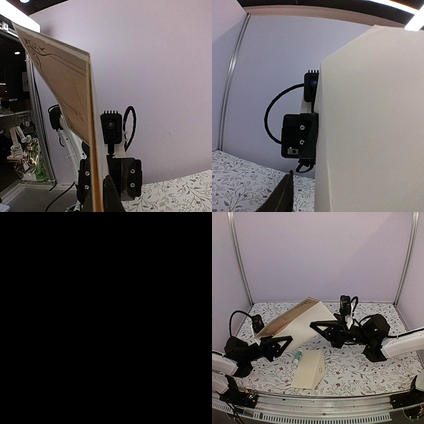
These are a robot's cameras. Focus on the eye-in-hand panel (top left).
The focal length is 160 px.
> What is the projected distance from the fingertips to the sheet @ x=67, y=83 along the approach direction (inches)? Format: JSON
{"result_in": 2.1}
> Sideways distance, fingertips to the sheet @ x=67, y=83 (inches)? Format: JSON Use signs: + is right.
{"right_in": -1.0}
